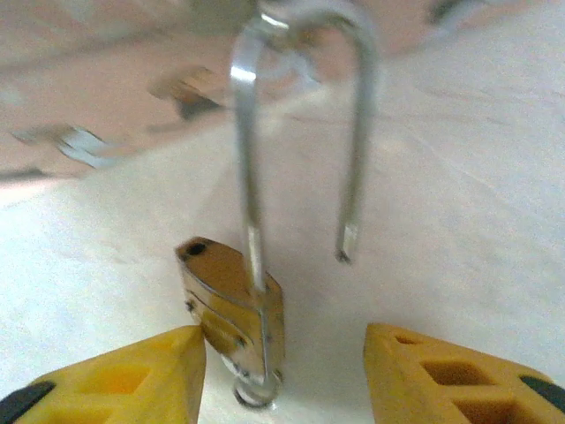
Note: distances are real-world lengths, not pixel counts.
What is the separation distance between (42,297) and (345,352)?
9.9 cm

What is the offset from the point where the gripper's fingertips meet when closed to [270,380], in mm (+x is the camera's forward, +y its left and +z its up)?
(3, 4, -11)

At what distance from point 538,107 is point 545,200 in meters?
0.024

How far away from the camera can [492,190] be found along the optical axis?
0.301ft

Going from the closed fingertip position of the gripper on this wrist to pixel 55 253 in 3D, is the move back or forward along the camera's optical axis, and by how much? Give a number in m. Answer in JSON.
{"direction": "forward", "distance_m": 0.020}

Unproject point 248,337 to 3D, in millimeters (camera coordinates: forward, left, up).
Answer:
(84, 7, -30)

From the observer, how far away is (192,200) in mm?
105

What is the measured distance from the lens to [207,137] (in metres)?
0.103

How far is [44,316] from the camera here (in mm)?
114

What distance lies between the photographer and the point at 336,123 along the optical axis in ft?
0.320

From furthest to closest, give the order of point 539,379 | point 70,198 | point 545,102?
1. point 70,198
2. point 545,102
3. point 539,379

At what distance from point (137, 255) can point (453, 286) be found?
93 mm

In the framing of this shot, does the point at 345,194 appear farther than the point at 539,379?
Yes

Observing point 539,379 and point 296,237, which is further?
point 296,237

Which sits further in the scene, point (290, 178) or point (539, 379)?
point (290, 178)

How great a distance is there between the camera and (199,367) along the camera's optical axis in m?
0.089

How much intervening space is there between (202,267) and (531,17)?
0.107m

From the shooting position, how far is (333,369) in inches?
3.91

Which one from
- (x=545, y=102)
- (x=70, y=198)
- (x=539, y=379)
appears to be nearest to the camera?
(x=539, y=379)

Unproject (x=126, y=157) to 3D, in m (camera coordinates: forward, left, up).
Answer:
(0.106, 0.047, 0.017)

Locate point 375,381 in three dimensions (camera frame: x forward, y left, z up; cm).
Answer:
(8.5, -2.4, -4.1)

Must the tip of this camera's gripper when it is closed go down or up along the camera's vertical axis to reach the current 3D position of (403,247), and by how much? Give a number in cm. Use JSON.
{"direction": "up", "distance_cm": 2.6}

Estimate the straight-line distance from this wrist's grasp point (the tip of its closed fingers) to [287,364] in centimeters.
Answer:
1.2

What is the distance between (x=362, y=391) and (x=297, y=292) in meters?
0.033

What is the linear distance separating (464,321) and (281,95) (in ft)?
0.263

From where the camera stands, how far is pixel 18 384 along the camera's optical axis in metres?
0.116

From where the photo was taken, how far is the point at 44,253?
11.3 cm
